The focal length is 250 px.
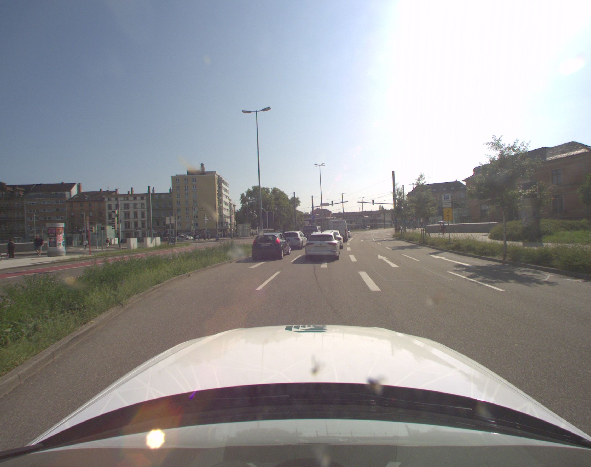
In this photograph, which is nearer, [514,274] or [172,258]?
[514,274]

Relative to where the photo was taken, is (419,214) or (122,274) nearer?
(122,274)

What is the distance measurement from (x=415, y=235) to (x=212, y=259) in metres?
22.8

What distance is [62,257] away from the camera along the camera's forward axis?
857 inches

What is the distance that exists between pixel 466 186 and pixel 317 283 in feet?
33.8

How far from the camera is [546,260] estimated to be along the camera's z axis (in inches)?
344

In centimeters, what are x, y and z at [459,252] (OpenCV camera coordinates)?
(921, 105, 1397)

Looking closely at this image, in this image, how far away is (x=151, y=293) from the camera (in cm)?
649

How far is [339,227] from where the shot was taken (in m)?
28.2

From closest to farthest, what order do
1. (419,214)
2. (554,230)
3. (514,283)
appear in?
(514,283) → (554,230) → (419,214)

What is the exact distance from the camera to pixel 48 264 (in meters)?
16.9

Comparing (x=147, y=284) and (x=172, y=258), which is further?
(x=172, y=258)

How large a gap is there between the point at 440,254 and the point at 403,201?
2137 centimetres

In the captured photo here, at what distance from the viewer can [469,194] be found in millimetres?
12539

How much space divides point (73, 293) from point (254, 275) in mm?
4627

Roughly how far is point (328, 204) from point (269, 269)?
34.5m

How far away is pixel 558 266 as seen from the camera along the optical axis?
7866 millimetres

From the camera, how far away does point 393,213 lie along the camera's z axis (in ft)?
113

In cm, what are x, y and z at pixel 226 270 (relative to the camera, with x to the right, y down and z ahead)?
(-272, 144, 1012)

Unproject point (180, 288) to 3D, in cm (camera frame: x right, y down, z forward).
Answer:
(-304, 145, 685)

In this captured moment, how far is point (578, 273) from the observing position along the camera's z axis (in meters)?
7.15

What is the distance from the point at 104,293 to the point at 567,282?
1107cm

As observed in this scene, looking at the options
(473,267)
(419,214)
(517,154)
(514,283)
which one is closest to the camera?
(514,283)
